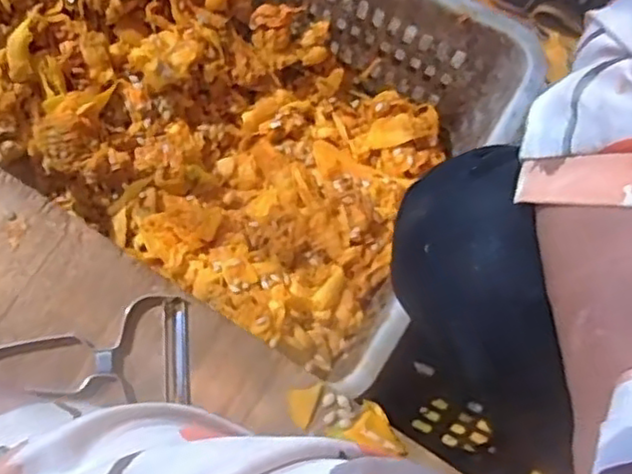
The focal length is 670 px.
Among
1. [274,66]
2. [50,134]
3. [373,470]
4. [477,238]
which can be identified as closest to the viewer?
[373,470]

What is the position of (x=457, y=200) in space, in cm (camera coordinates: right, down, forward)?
(7.0, -1.9, 36.8)

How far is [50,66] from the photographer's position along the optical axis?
616 mm

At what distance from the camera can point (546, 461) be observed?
762 mm

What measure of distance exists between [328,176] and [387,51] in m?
0.131

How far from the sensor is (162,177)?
25.09 inches

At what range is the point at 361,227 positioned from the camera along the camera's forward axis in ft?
2.089

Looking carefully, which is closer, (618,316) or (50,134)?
(618,316)

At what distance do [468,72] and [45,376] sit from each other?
45.3 centimetres

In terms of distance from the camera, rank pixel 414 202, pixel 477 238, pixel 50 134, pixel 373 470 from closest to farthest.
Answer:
1. pixel 373 470
2. pixel 477 238
3. pixel 414 202
4. pixel 50 134

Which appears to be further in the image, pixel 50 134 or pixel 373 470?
pixel 50 134

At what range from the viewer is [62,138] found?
601 mm

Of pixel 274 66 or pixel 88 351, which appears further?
pixel 274 66

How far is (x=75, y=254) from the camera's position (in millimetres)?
469

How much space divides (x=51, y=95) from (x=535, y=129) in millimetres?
461

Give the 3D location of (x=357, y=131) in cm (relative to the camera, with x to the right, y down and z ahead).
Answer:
(3.8, -11.1, 72.7)

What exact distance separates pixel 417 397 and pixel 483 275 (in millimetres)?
443

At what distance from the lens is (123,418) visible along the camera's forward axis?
0.238 m

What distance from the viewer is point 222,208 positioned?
2.195 ft

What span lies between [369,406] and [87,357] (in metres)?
0.199

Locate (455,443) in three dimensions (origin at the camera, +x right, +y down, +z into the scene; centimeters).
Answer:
(14.1, 21.9, 74.2)

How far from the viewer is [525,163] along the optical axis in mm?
348

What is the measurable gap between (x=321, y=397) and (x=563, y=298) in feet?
0.698
